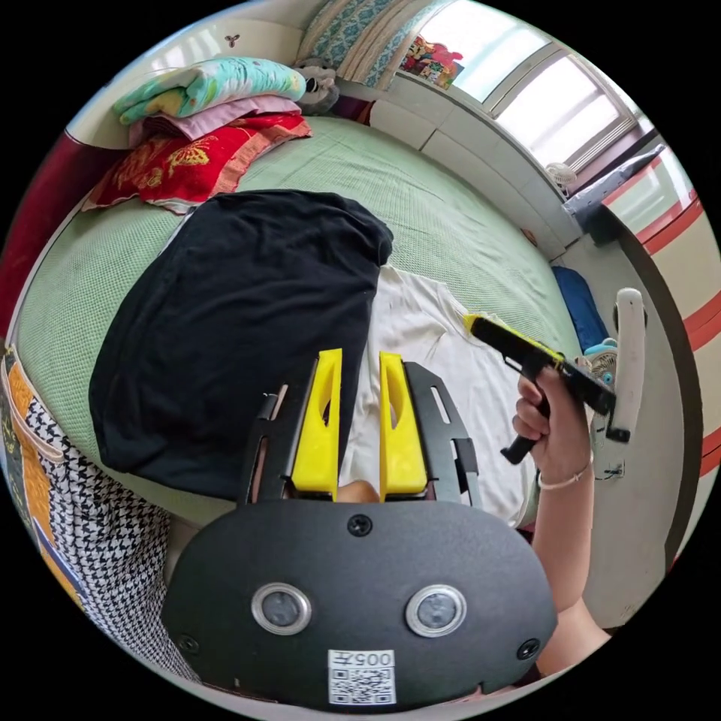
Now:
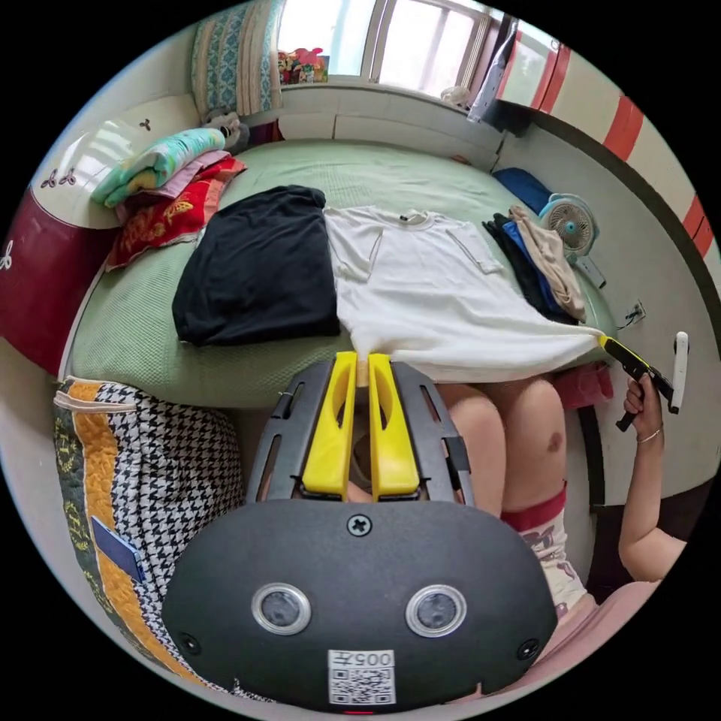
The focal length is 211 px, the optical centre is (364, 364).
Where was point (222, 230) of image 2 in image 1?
[206, 244]
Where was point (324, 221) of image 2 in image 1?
[374, 295]
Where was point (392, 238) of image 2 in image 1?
[449, 353]
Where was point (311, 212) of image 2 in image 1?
[363, 272]
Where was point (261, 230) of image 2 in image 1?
[268, 274]
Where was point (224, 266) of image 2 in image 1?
[180, 334]
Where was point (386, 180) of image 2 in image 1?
[464, 240]
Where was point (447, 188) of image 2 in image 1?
[517, 277]
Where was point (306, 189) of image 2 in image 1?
[371, 221]
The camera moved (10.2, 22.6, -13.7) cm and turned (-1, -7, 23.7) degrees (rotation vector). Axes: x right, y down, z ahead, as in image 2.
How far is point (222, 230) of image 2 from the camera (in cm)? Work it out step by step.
Match in image 1: (206, 244)
Lens distortion: too large to triangulate
Depth ≈ 33.7 cm
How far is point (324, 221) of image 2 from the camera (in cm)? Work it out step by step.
Match in image 1: (374, 295)
Lens distortion: too large to triangulate
Depth ≈ 42.3 cm
